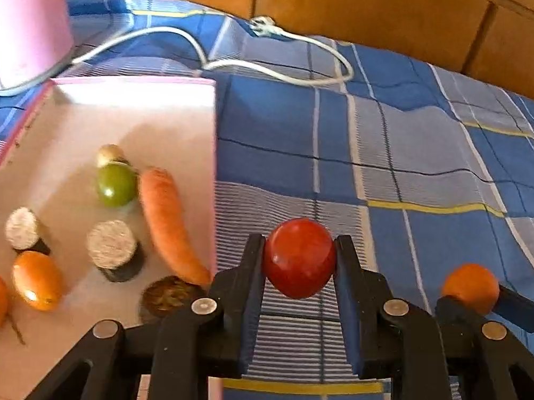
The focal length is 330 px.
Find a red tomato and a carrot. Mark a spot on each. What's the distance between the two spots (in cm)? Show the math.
Red tomato: at (298, 264), depth ≈ 10.5 cm
Carrot: at (156, 186), depth ≈ 20.5 cm
Difference in the image plane ≈ 9.6 cm
Depth difference = 20.5 - 10.5 = 10.0 cm
Straight-line distance = sqrt(difference in the image plane^2 + depth difference^2) = sqrt(9.6^2 + 10.0^2) = 13.9 cm
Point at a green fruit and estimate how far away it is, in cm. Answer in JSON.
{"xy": [115, 180], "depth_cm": 20.4}
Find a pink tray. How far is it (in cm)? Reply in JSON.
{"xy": [159, 119], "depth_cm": 29.4}
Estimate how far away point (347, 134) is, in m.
0.338
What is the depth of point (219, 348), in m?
0.067
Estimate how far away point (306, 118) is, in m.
0.340
